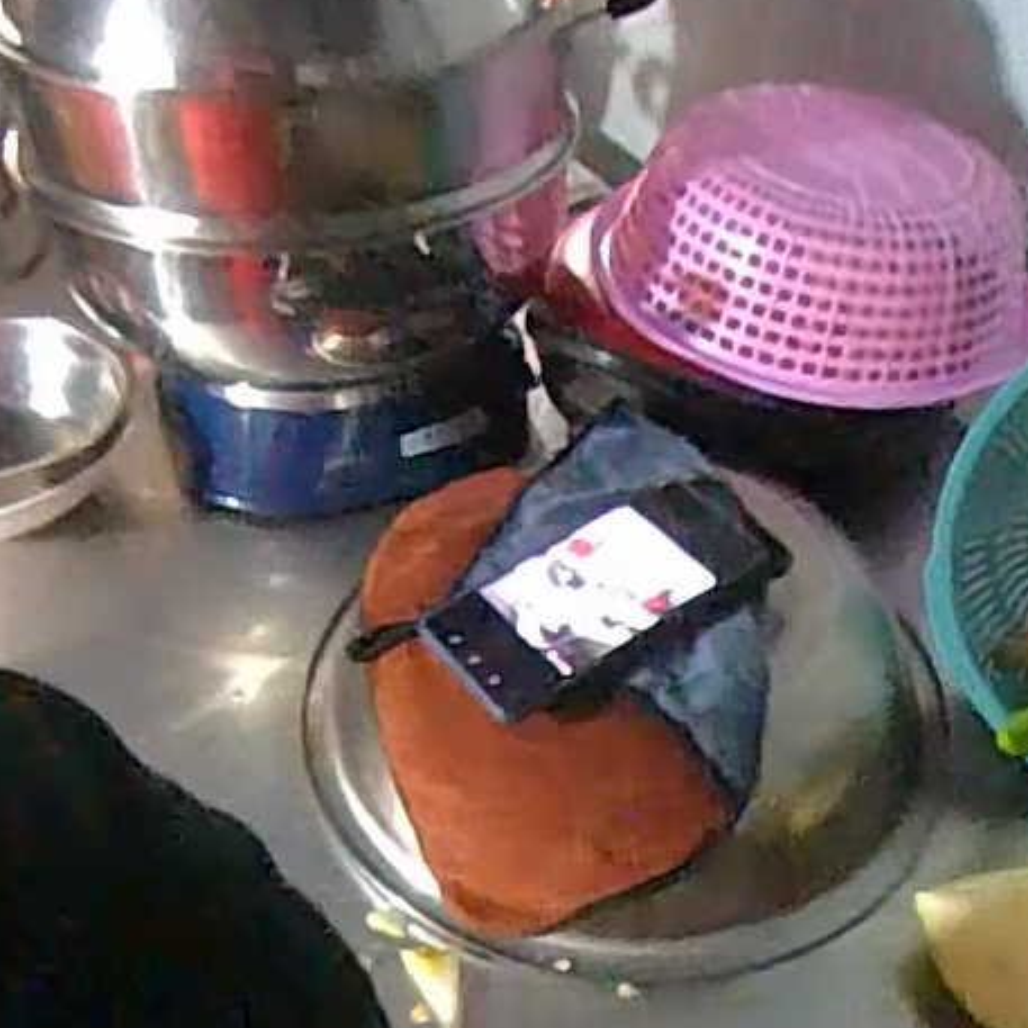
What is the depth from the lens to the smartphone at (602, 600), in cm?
65.1
